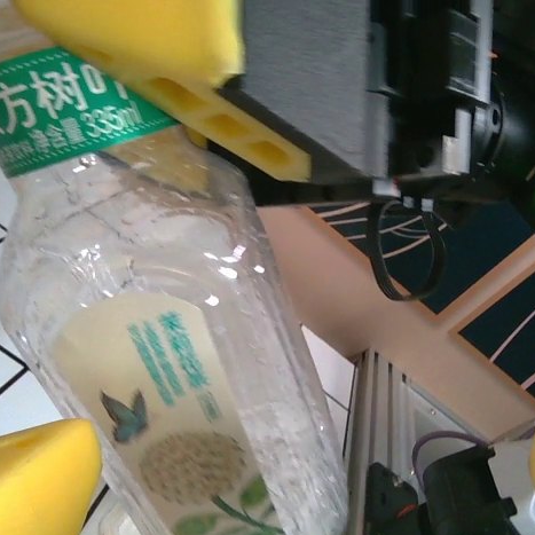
Query: Hit the bottle @ (146, 309) sideways toward the nearest side edge of the frame. Which way is that, left or right?
Result: Left.
Query: Using screen coordinates where y increases downward, is the dy needed to move a cursor from the green label @ (44, 108) to the bottle @ (146, 309) negative or positive?
Result: Positive.
Query: If you slide a card upward over the picture from the bottom, which of the green label @ (44, 108) or the bottle @ (146, 309) disappears later?
Result: The green label.
Query: Moving rightward in the image from the bottle @ (146, 309), is the gripper heading toward or away from the green label @ (44, 108)?
Result: Away from.
